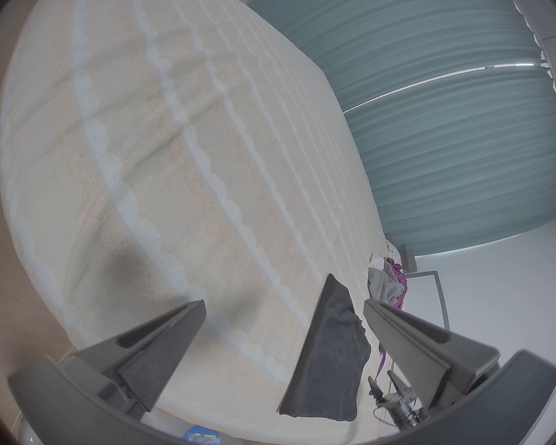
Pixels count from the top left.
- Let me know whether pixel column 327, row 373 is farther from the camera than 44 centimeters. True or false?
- false
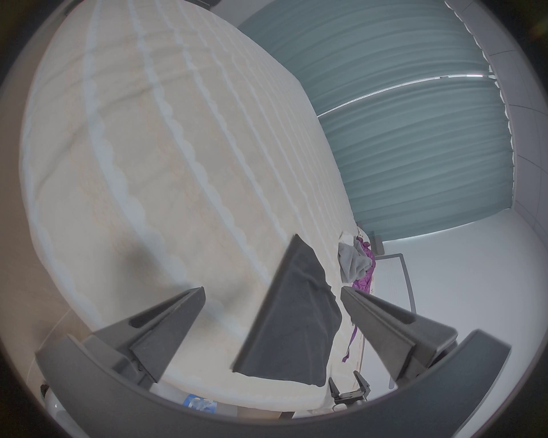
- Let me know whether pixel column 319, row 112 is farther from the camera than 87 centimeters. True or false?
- true
